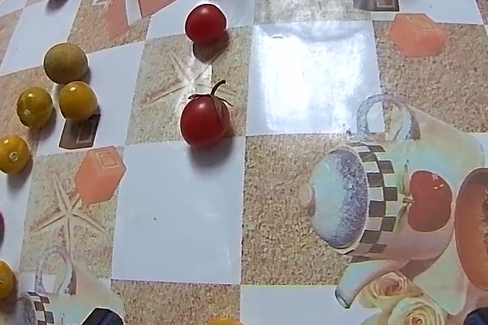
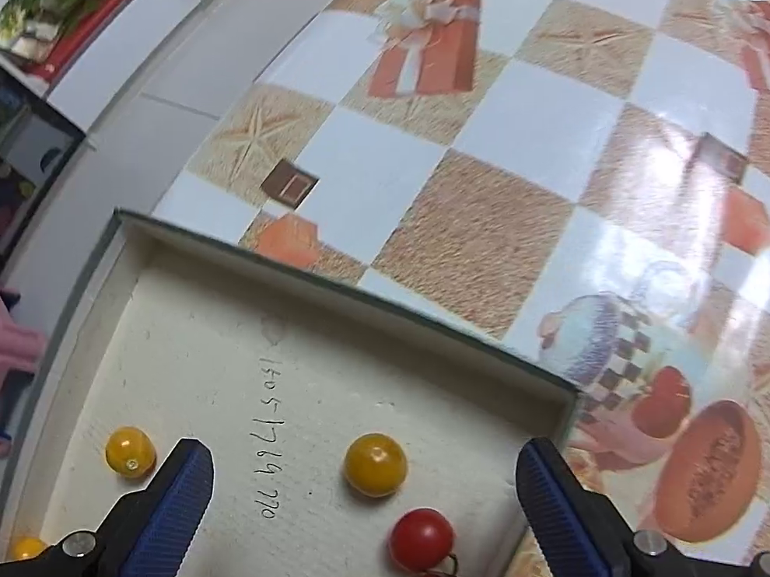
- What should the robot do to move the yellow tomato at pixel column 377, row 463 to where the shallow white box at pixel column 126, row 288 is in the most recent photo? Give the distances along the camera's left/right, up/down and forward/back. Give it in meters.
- left 0.125 meters, then up 0.062 meters, then forward 0.073 meters
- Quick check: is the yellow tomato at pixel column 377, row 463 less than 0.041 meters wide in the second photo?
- yes
